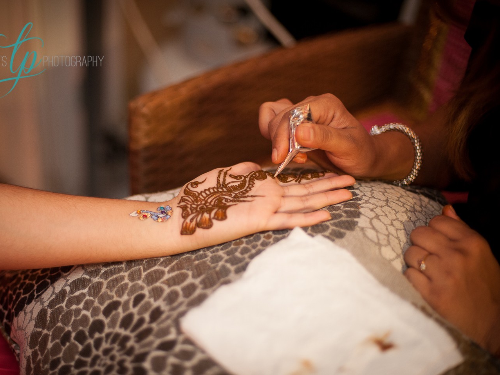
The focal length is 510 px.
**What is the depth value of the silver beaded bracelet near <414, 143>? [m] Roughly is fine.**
Roughly 0.50 metres.

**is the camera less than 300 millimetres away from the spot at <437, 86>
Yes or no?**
No

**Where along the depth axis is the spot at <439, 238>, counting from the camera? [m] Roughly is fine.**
Looks like 0.39 metres.

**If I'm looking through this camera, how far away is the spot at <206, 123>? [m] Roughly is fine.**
Close to 0.60 metres.

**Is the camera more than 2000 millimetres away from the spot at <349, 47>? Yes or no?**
No

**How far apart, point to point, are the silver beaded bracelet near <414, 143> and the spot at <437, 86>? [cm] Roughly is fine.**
Approximately 19 centimetres.

